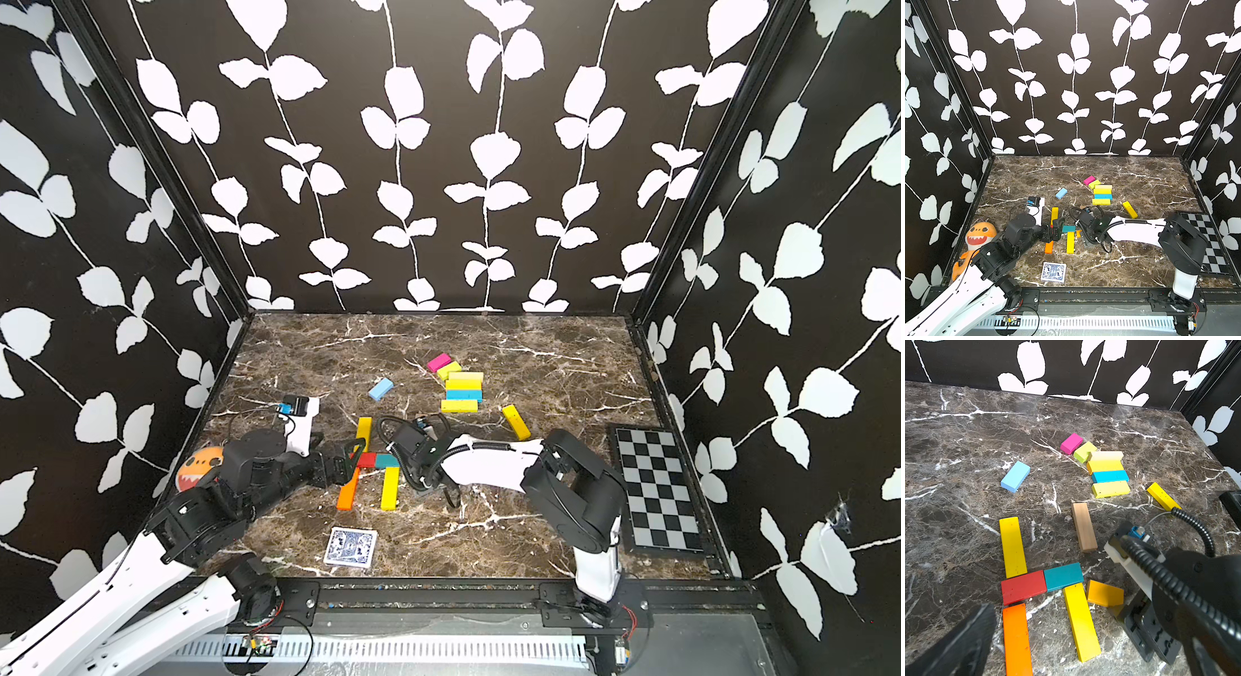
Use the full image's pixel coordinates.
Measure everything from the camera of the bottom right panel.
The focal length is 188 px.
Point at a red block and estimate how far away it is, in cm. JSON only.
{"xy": [1023, 587], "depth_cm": 27.0}
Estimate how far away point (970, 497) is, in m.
0.328
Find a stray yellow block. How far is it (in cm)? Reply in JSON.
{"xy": [1162, 495], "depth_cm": 46.5}
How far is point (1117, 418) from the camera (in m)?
0.612
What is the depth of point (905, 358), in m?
0.416
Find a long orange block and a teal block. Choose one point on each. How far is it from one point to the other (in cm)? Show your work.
Long orange block: pixel (1017, 640), depth ≈ 23.8 cm
Teal block: pixel (1063, 575), depth ≈ 29.6 cm
Difference in the image plane ≈ 7.7 cm
Depth difference = 29.6 - 23.8 = 5.8 cm
Distance = sqrt(difference in the image plane^2 + depth difference^2) = sqrt(7.7^2 + 5.8^2) = 9.6 cm
